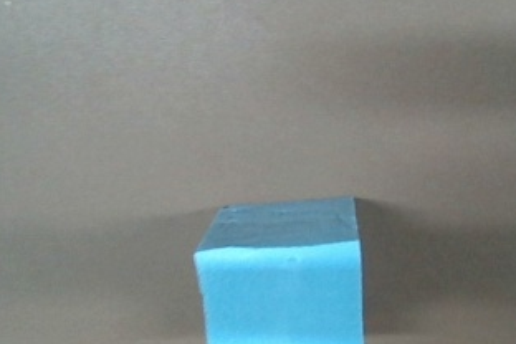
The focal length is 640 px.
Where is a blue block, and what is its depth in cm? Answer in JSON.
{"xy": [280, 265], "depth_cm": 23.2}
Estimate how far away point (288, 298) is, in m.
0.235
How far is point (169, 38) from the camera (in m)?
0.274
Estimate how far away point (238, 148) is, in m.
0.283
